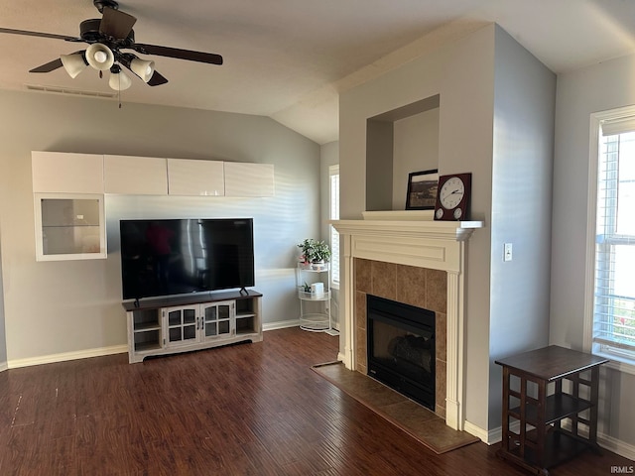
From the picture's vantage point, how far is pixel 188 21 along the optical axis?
2.79m

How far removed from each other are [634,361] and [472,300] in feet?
3.33

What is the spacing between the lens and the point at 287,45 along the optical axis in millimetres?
3199

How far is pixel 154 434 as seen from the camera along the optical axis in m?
3.08

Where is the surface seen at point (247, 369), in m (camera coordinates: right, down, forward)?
(-0.69, 1.30, 4.34)

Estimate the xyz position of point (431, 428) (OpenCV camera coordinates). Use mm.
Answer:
(797, 1340, 3066)

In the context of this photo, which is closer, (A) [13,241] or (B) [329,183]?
(A) [13,241]

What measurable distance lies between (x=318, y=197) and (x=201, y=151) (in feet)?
5.51

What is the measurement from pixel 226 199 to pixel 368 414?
3.09 meters

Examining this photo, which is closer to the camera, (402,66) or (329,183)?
(402,66)

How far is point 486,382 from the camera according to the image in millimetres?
2887

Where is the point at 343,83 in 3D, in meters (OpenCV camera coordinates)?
(0.24, -1.43, 4.06)

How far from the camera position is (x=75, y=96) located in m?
4.50

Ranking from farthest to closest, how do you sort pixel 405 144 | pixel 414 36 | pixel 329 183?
1. pixel 329 183
2. pixel 405 144
3. pixel 414 36

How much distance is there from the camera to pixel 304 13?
8.79 ft

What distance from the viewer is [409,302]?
3.49m

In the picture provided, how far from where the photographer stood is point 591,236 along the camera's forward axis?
2.90 meters

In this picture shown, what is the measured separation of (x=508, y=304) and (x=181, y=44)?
9.63ft

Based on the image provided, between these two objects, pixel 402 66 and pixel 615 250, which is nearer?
pixel 615 250

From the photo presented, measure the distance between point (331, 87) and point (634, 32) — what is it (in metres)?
2.41

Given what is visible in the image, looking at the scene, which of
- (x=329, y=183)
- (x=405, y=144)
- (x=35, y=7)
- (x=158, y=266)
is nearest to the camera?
(x=35, y=7)

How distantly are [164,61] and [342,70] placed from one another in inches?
58.1

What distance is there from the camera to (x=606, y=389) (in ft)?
9.32
